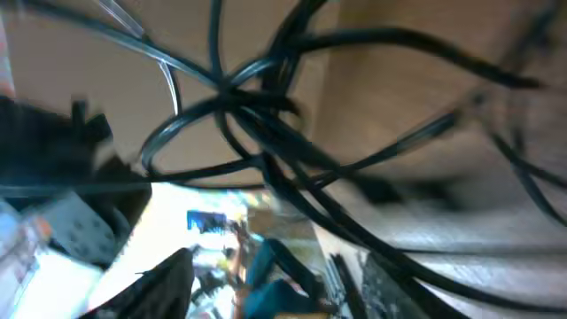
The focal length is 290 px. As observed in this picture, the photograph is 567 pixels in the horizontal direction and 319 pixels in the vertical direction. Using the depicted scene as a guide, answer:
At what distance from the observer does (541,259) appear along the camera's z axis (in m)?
0.215

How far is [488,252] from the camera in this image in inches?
10.15

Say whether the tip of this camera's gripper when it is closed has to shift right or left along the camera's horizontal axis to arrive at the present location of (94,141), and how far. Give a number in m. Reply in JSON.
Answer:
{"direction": "left", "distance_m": 0.166}

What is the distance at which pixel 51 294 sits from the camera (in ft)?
0.814

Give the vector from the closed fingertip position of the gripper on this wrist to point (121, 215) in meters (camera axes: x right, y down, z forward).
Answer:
(-0.133, 0.013, 0.145)

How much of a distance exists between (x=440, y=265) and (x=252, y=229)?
7.583 feet

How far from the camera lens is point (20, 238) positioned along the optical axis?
233 millimetres

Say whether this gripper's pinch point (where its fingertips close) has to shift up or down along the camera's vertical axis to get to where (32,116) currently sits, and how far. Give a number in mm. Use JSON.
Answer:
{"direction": "up", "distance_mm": 65}

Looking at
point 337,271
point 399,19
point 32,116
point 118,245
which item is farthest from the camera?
point 337,271

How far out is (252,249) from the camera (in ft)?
7.717

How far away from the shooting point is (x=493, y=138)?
0.265 metres

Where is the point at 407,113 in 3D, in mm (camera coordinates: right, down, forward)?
(176, -62, 397)

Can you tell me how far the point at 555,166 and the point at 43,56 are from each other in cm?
96.0

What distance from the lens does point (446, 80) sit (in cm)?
33.1

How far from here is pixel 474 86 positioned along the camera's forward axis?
0.954ft

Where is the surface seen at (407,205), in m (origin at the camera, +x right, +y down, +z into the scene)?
(0.167, 0.061, 0.380)

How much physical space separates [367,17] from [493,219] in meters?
0.443

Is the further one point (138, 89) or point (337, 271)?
point (138, 89)

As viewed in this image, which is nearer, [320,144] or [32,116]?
[32,116]

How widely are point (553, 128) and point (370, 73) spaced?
0.331 m

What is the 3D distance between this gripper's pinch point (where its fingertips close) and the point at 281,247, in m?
1.978

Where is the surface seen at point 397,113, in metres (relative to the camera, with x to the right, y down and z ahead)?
(0.171, -0.066, 0.421)

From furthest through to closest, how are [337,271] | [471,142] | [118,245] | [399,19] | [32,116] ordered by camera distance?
[337,271], [399,19], [471,142], [118,245], [32,116]

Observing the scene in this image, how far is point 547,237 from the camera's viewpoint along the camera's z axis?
0.213 meters

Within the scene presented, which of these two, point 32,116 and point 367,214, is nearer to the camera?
point 32,116

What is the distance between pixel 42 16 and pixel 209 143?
0.487m

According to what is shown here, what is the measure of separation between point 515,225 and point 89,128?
37.4 cm
